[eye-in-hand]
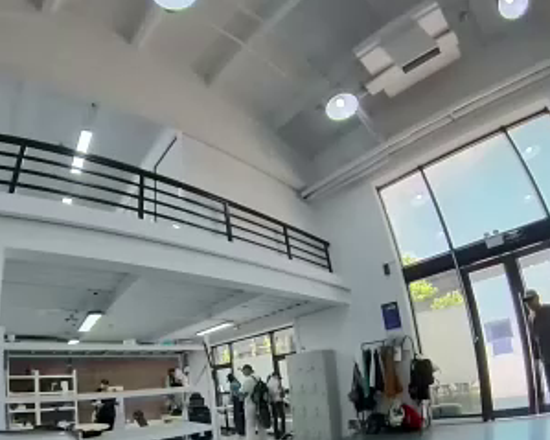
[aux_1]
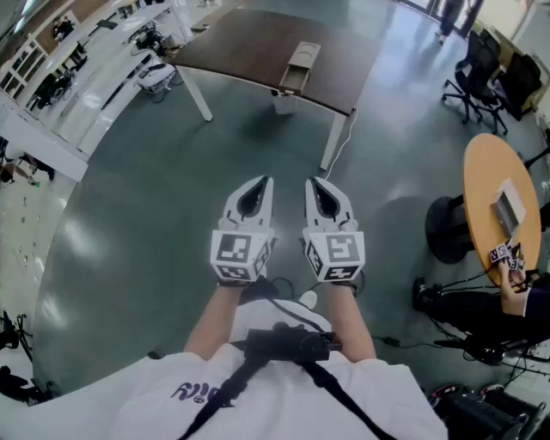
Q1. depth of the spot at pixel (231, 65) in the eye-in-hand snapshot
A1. 4.69 metres.

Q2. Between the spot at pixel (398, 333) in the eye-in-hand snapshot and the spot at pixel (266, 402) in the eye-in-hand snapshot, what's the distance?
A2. 2.57 metres.

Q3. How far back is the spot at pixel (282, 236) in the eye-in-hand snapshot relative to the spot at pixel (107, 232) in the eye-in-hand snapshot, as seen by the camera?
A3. 2.69 metres.

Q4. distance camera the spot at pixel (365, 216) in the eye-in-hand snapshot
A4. 5.57 metres.

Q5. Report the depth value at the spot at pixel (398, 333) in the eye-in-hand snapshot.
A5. 4.38 metres.

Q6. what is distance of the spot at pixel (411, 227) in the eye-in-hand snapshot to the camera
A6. 5.18 metres.

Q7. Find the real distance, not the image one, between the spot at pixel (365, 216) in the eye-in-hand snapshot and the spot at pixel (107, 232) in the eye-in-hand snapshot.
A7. 4.60 metres.

